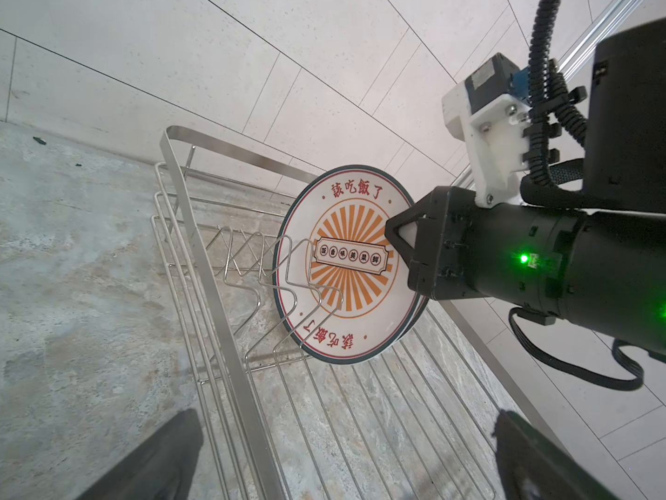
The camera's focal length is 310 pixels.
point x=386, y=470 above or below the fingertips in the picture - Below.
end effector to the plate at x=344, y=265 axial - 22.0 cm.
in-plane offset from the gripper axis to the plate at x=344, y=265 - 0.1 cm right, 7.3 cm down.
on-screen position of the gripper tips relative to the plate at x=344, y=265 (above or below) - Below.
